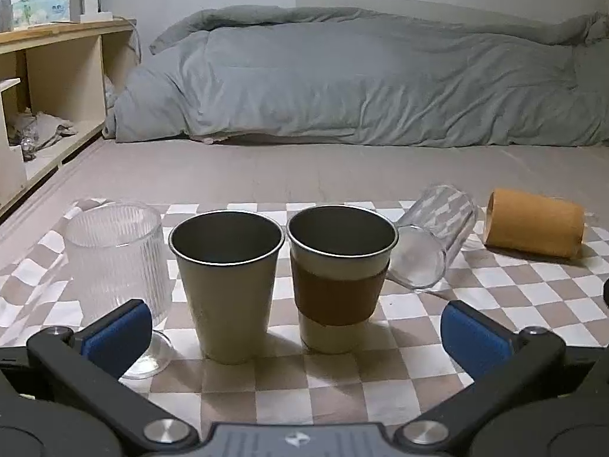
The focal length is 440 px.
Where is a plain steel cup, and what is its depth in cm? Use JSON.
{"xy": [226, 251], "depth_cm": 35.2}
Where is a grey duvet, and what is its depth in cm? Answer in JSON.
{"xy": [350, 76], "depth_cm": 116.9}
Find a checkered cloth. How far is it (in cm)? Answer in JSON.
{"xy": [400, 373], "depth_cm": 32.4}
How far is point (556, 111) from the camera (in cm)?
119.7
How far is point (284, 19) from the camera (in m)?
1.344
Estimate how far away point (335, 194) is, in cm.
86.1
